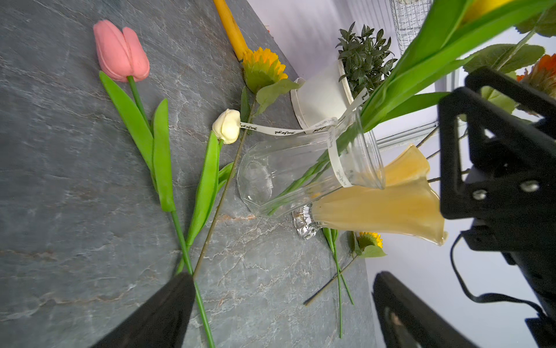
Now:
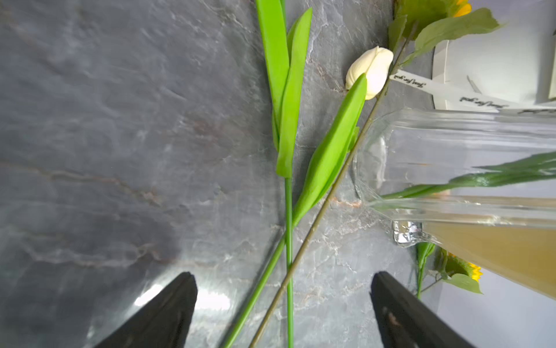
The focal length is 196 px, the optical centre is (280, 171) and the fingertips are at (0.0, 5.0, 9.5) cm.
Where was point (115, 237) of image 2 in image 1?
[16, 294]
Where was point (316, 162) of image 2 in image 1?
[197, 195]
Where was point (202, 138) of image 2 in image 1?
[89, 201]
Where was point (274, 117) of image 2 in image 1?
[151, 172]
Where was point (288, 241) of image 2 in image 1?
[186, 259]
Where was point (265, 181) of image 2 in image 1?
[156, 219]
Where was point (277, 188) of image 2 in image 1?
[169, 222]
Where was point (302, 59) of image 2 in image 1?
[165, 130]
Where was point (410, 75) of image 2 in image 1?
[248, 124]
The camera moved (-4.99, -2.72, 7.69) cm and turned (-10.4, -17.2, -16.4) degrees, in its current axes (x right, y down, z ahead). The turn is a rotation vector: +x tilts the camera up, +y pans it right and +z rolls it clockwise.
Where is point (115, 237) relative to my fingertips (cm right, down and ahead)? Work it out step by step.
Same point in image 1: (16, 294)
Lens distortion: small, but non-square pixels can throw off triangulation
Estimated depth: about 9.0 cm
Right of the camera = (x - centre x) * depth / focal length = (115 - 280) * 9.0 / 196 = -7.6 cm
Down from the camera = (y - centre y) * depth / focal length = (237 - 171) * 9.0 / 196 = 3.0 cm
From the fingertips = (right, down, depth) - fingertips = (-7.6, 3.0, 9.0) - (0.0, 5.0, 9.5) = (-7.6, -2.0, -0.5) cm
Would closing now pinch that exact spot? no
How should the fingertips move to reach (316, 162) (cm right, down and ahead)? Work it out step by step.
Same point in image 1: (197, 195)
Lens distortion: small
Without the rotation = (197, 195) rotated by (10.4, 17.2, 16.4) degrees = (261, 144)
Disparity in x = 261 - 316 = -55 px
Pixels from centre = 261 - 280 = -19 px
Depth = (focal length * move right - pixels from centre * move ahead) / disparity = (196 * (-4.99) - (-19) * 7.69) / (-55) = (-978.04 - (-146.11)) / (-55) = -831.93 / (-55) = 15.1 cm
Right of the camera = (x - centre x) * depth / focal length = (316 - 280) * 15.1 / 196 = 2.8 cm
Down from the camera = (y - centre y) * depth / focal length = (162 - 171) * 15.1 / 196 = -0.7 cm
From the fingertips = (right, down, depth) - fingertips = (2.8, -0.7, 15.1) - (0.0, 5.0, 9.5) = (2.8, -5.7, 5.6) cm
Would closing now pinch that exact spot? no
